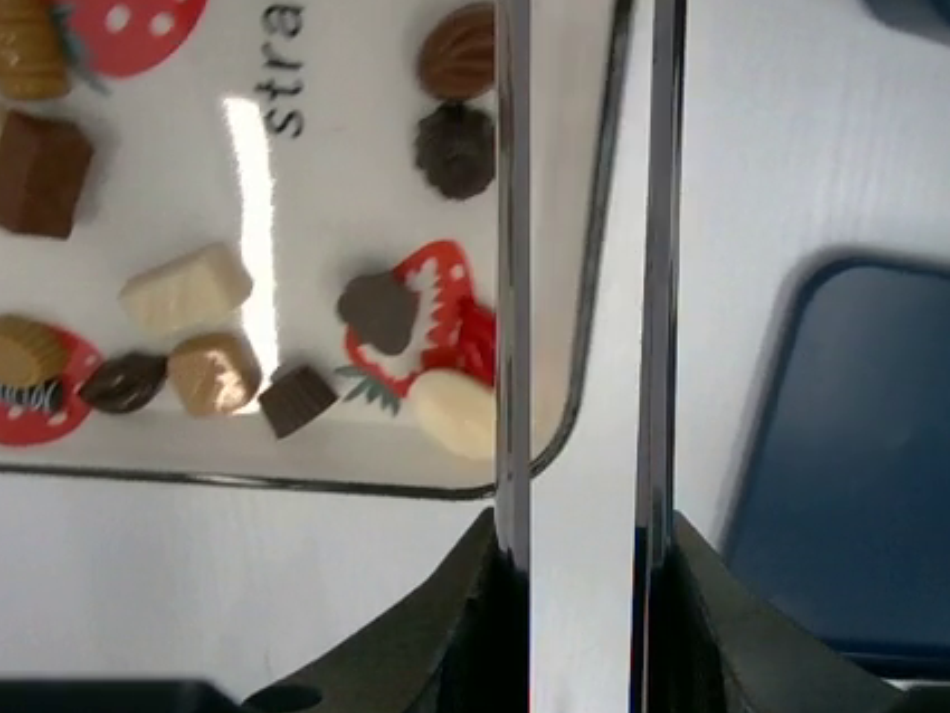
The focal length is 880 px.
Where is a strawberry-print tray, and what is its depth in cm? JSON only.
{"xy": [244, 23], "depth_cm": 26.2}
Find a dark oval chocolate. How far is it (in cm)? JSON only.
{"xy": [130, 381], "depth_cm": 29.6}
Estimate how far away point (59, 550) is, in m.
0.34
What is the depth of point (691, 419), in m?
0.34
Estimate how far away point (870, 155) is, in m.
0.30
